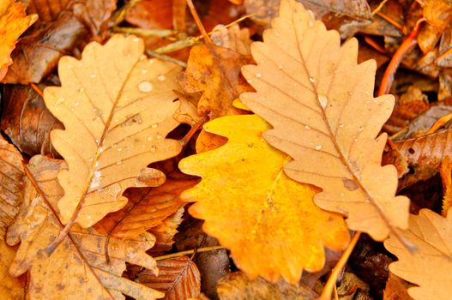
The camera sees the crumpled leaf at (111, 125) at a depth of 30.6 centimeters.
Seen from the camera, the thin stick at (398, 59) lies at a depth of 34.2 centimeters.
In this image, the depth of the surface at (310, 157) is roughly 28.7 centimeters.
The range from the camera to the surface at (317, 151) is 28.8 centimeters.
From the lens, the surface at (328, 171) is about 28.4 centimeters away.
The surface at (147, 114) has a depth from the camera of 30.8 centimeters.
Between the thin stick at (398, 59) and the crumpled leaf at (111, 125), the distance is 13.4 centimeters.
